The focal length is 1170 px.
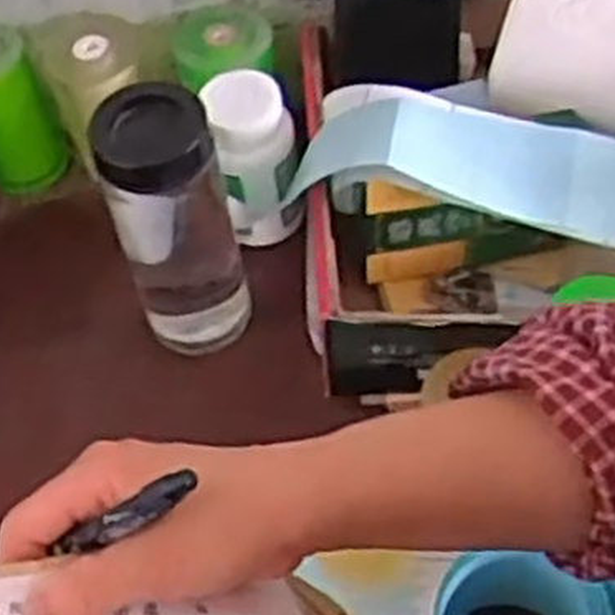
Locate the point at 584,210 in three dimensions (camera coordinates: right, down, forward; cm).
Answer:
(15.0, -5.2, 63.4)

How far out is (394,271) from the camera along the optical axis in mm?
707

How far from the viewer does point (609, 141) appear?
67.1 cm

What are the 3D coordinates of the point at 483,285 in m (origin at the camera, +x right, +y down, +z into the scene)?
(0.107, -0.013, 0.709)

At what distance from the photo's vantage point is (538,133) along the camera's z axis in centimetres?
67.1

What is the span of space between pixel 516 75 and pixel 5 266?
0.351 m

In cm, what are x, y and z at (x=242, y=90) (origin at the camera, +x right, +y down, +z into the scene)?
(-3.9, -12.9, 69.6)

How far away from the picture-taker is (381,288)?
2.315ft

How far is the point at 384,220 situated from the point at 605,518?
30.5cm

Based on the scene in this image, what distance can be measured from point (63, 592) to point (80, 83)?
16.20 inches

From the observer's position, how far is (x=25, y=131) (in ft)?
2.575

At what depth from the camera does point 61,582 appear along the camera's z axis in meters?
0.401

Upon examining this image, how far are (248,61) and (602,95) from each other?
0.216m

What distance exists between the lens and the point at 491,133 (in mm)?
666

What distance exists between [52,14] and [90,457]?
16.94 inches

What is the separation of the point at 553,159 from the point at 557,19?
0.302ft

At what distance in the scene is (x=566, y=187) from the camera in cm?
64.1

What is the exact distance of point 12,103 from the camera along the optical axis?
0.765 meters
